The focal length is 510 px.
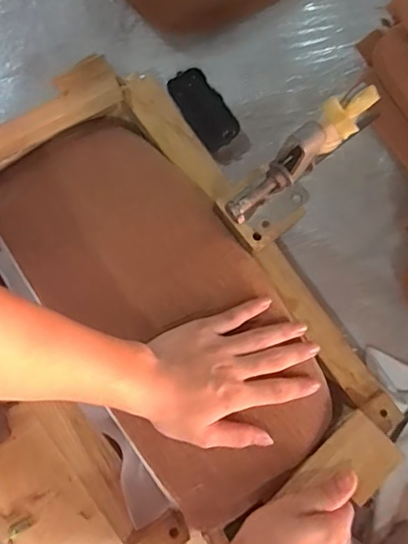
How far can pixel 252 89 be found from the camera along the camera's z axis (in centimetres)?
68.3

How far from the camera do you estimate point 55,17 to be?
64.6 cm

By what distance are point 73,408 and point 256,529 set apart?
0.21 m

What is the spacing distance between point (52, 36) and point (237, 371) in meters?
0.49

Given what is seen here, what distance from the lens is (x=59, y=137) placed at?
589 millimetres

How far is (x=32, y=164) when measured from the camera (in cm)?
57.0

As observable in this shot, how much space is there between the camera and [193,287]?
1.686 ft

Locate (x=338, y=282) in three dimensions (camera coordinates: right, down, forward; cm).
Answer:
(16.4, 1.0, 64.1)

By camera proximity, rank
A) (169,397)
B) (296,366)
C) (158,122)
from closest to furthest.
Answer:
(169,397) → (296,366) → (158,122)

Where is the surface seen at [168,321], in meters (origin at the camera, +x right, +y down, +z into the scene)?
(-0.036, 0.046, 0.510)

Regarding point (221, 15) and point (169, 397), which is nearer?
point (169, 397)

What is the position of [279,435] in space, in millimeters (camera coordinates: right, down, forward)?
(71, 152, 513)

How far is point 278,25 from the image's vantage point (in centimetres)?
67.6

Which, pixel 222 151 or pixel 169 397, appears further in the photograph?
pixel 222 151

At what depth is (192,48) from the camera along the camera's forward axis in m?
0.67

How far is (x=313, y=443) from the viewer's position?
0.53 metres

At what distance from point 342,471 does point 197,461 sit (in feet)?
0.45

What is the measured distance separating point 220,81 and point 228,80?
0.038 ft

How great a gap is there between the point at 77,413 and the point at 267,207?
29.5 centimetres

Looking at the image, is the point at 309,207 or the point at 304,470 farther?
the point at 309,207

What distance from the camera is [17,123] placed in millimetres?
540

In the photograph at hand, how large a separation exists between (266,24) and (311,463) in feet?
1.79

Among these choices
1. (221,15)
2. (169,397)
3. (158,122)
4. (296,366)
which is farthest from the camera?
(221,15)
